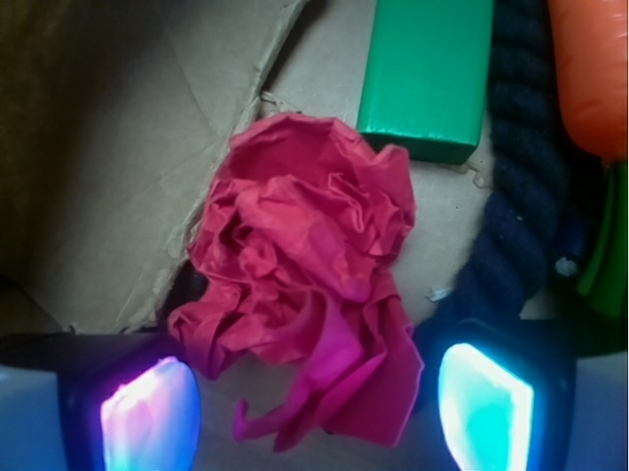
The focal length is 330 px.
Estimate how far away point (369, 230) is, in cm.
6.8
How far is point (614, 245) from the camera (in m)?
0.056
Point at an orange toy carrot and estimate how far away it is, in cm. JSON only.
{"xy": [588, 26], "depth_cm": 5.5}
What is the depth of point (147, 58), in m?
0.110
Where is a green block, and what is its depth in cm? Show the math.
Pixel: (423, 102)
Edges: (367, 69), (486, 83)
Size in the image = √((486 − 367)² + (83 − 69)²) = 120 px
Actual size ≈ 2.9 cm
Distance = focal length × actual size / size in the image = 330 × 2.9 / 120 = 8.0 cm
